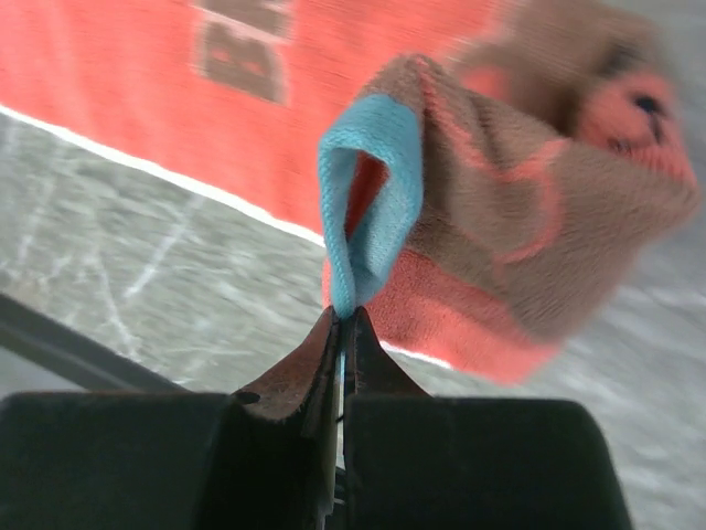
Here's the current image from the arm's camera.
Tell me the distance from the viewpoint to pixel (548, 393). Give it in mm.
242

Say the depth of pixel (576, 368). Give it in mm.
223

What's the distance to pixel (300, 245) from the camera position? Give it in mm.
231

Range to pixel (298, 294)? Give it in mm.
257

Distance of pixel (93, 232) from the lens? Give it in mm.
287

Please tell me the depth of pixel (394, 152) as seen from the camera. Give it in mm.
100

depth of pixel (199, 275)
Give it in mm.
278

